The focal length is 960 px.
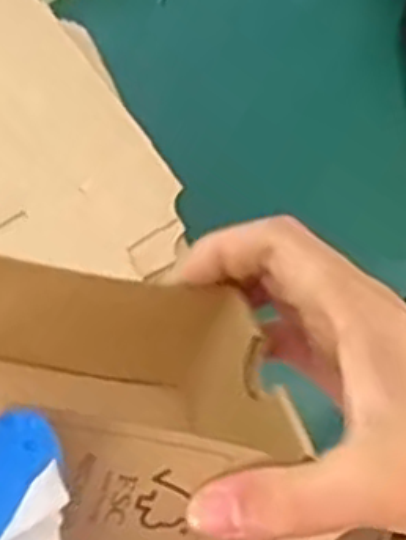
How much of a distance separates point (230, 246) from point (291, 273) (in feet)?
0.085

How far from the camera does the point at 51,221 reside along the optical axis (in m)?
0.525

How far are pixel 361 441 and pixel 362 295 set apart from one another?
5.2 centimetres

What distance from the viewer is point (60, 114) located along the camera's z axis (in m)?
0.554

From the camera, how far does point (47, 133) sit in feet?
1.804

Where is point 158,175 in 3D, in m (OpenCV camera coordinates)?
(-0.025, -0.051, 0.539)

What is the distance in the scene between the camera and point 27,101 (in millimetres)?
559

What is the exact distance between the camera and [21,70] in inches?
22.30

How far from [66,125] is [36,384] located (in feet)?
0.788

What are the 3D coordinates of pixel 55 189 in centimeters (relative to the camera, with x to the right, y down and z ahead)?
(-8.1, -4.3, 53.4)

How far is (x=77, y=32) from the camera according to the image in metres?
0.592

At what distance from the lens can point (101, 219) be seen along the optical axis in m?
0.527

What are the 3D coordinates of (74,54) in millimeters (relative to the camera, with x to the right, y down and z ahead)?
(-75, -124, 574)

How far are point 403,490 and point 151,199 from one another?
0.971ft

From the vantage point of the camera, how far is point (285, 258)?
1.040ft

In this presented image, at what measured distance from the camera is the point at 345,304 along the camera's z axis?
301mm

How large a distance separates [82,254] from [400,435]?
27.6cm
